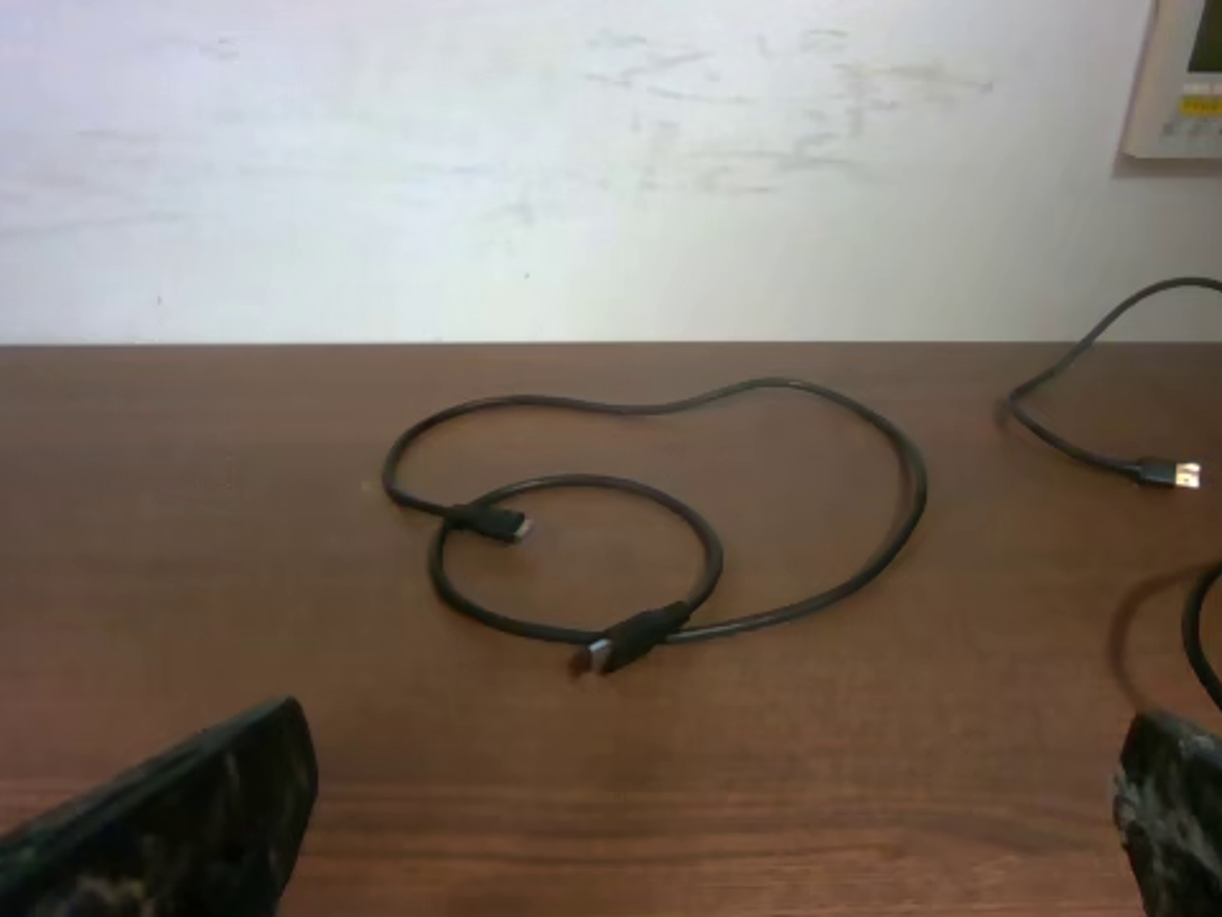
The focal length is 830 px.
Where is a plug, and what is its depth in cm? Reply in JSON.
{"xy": [622, 645], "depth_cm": 33.4}
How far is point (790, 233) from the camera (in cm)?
58.5
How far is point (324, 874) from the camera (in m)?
0.256
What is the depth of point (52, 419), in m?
0.505
